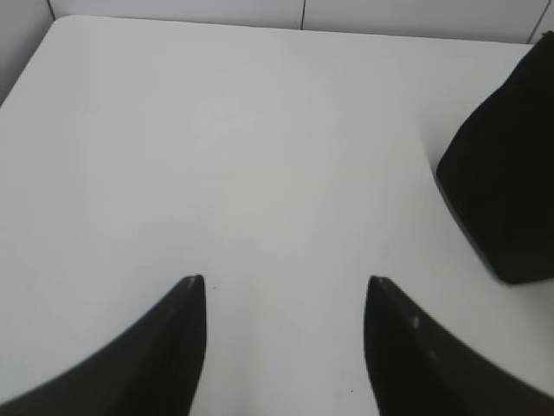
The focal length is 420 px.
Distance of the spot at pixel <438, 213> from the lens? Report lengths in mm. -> about 397 mm
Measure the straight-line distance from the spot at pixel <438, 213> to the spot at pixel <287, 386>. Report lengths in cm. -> about 21.2 cm
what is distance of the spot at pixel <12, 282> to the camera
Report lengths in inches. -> about 12.3 in
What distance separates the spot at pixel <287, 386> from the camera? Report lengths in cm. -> about 28.4 cm
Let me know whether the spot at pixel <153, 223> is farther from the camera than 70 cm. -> no
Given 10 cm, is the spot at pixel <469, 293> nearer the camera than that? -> no
